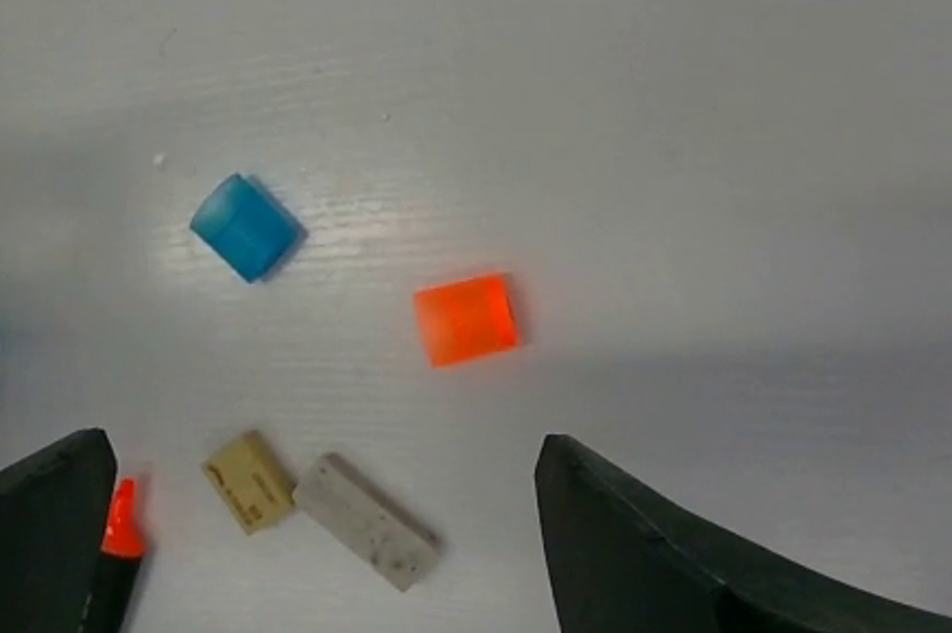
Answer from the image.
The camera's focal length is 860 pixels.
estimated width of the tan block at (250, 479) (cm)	2.5
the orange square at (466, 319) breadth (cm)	3.5
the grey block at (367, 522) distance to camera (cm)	30.5
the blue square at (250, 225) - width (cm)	3.5
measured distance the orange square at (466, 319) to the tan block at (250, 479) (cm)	9.8
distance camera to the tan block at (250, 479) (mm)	312
